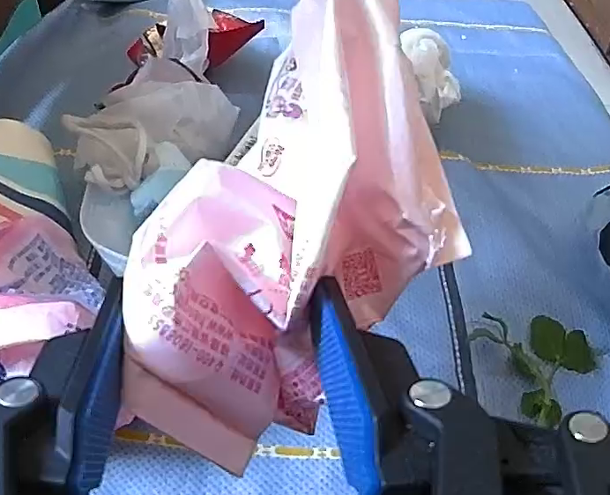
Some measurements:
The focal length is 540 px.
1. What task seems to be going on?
Picking up trash
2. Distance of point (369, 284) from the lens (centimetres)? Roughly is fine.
13
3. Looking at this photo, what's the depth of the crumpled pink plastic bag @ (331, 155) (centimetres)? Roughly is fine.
12
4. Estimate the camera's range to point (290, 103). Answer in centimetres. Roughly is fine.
14
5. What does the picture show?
A black and blue gripper holds a crumpled pink printed bag above a blue cloth surface with other wrappers, crumpled white tissues and a small green sprig around it.
